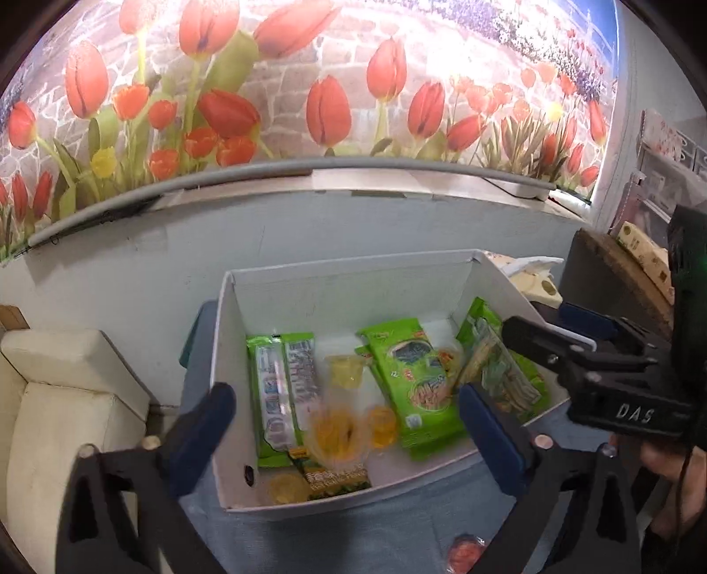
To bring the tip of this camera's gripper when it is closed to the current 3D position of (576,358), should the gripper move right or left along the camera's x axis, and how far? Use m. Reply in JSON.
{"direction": "right", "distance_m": 0.104}

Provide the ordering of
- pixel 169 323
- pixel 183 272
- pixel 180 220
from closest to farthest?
pixel 180 220 → pixel 183 272 → pixel 169 323

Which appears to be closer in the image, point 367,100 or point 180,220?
point 367,100

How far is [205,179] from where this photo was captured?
0.983 feet

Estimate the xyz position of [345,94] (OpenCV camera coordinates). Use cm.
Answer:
(-0.4, -27.6, 27.8)

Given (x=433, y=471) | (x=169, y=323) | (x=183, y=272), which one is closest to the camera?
(x=433, y=471)

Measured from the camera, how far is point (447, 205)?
433 mm

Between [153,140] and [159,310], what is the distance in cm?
35.2

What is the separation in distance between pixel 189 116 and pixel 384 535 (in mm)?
511

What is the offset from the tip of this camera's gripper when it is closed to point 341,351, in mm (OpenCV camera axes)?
(-9, 21, 195)

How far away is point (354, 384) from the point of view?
11.47 inches

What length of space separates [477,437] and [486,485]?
0.668 feet

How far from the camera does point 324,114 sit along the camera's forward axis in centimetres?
29.4

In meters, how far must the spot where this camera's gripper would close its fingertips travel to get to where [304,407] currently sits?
0.14

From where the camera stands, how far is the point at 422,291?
319 mm

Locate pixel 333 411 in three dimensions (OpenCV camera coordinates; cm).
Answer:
(-1.6, 10.7, 26.0)

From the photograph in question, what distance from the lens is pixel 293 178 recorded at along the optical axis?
1.377ft

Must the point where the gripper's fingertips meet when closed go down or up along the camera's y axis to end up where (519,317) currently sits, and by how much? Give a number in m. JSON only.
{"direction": "up", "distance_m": 0.028}

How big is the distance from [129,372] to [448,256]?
0.83 meters

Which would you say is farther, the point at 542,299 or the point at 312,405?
the point at 542,299

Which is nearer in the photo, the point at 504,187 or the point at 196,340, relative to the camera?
the point at 196,340

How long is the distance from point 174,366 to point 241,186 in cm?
49.7

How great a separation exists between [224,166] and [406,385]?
351mm

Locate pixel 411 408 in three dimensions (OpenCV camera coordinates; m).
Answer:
(0.060, 0.098, 0.242)

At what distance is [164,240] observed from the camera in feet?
1.25

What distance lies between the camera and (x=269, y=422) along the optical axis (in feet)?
0.77

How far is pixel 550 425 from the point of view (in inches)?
9.88
